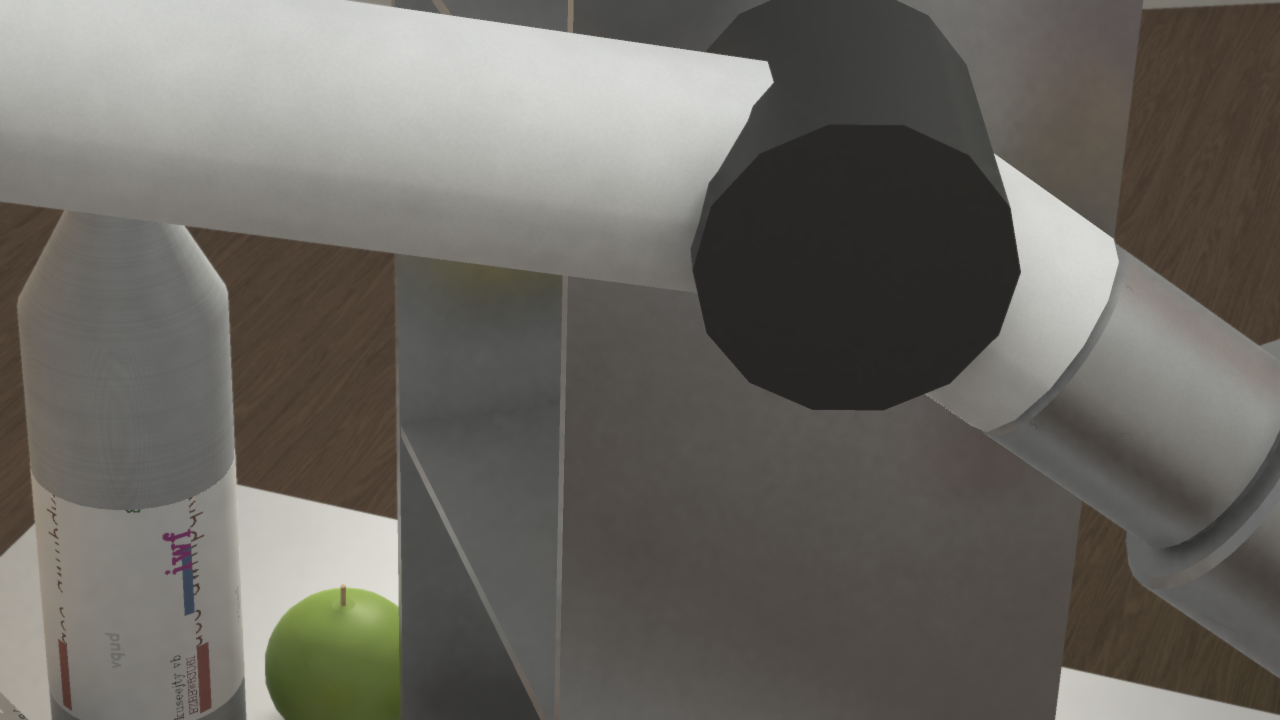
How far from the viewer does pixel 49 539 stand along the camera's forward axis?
1260 mm

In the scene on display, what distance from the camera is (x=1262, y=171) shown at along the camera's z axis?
147.08 inches

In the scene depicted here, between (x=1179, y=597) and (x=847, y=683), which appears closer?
(x=1179, y=597)

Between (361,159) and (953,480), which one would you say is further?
(953,480)

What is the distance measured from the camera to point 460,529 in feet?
3.66

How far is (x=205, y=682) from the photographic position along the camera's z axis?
129.5cm

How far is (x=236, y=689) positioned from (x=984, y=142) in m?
0.65

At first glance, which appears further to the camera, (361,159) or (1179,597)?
(1179,597)

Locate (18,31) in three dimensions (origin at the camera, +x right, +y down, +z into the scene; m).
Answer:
(-0.155, -0.082, 0.728)

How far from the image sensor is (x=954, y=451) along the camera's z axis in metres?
0.99

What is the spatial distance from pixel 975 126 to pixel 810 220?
59 millimetres

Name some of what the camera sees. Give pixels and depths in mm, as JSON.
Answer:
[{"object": "bottle", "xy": [133, 473], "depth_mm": 1227}]

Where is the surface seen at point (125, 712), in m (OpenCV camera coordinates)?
(-0.227, 0.155, 1.287)

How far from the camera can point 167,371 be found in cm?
121.0

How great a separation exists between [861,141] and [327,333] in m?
2.58

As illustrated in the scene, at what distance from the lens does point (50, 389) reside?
121.7cm

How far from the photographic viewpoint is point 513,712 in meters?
1.27

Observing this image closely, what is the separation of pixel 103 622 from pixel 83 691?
1.65 inches
